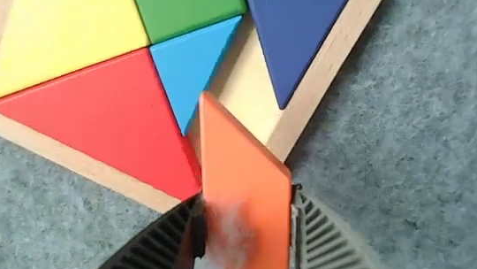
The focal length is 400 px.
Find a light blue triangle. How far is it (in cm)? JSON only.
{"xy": [190, 68], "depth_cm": 14.0}
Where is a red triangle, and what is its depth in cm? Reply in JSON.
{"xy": [105, 125], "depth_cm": 15.1}
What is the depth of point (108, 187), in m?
0.161
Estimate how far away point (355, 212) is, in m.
0.163
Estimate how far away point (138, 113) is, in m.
0.148
